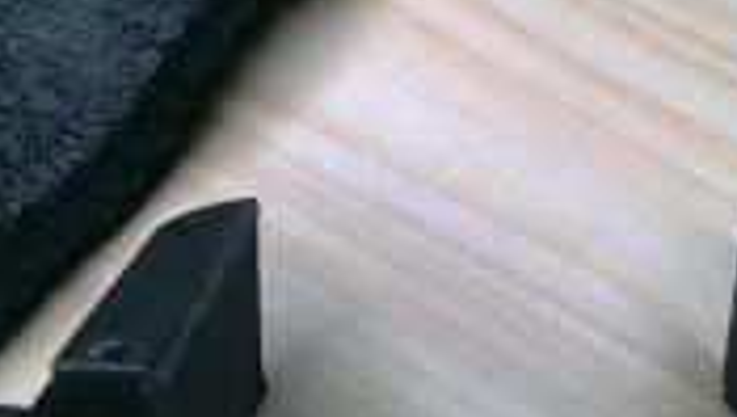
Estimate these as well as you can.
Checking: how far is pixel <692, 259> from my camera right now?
4.5 inches

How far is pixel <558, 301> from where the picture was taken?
4.4 inches

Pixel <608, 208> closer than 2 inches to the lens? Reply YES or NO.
NO

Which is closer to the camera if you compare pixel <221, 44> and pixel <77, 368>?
pixel <77, 368>

